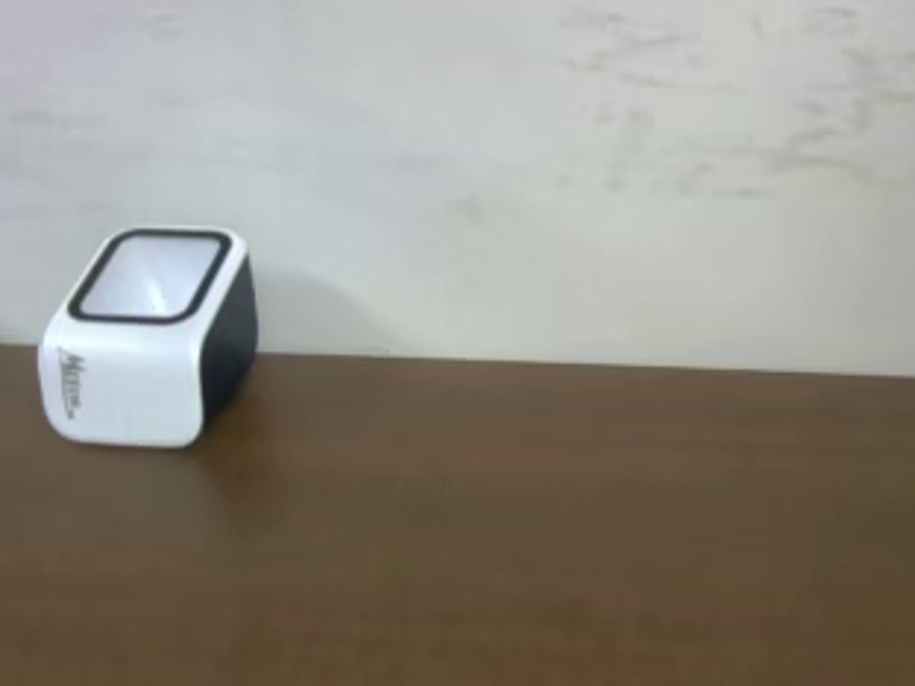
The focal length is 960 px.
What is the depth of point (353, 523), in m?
0.458
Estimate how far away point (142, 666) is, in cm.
36.8
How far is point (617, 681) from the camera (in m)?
0.364
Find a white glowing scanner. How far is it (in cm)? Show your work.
Position in the image: (153, 332)
Edge pixels: (45, 338), (256, 338)
Size in the image = 256 - 45 = 211 px
Real size ≈ 11.7 cm
Distance = focal length × real size / size in the image = 960 × 11.7 / 211 = 53.2 cm
